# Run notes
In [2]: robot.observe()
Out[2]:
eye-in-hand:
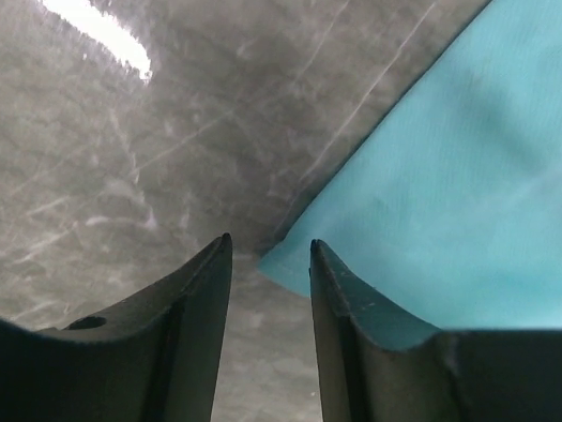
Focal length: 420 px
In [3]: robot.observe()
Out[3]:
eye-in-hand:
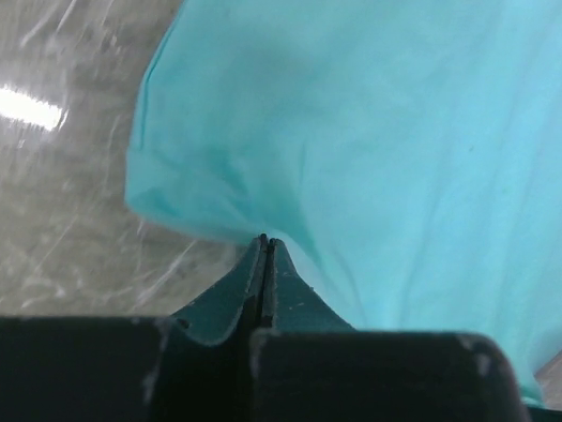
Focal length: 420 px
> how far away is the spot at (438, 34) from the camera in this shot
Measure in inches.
Roughly 10.1 inches.
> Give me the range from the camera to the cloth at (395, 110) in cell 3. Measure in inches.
It's about 10.8 inches away.
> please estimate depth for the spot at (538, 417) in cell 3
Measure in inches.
Roughly 17.7 inches.
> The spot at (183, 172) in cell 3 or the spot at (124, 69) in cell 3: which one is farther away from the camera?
The spot at (183, 172) in cell 3, I'd say.
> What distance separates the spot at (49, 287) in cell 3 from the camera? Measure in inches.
It's about 9.7 inches away.
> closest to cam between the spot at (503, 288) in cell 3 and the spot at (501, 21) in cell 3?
Pretty sure it's the spot at (501, 21) in cell 3.
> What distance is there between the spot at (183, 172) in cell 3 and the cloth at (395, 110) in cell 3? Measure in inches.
I get 5.6 inches.
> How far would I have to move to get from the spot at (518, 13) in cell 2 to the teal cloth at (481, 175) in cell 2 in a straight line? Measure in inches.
Somewhere around 2.3 inches.
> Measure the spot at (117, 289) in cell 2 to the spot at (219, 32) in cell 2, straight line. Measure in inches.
Best guess: 4.1 inches.
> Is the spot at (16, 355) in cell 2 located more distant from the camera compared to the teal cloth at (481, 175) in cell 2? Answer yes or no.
No
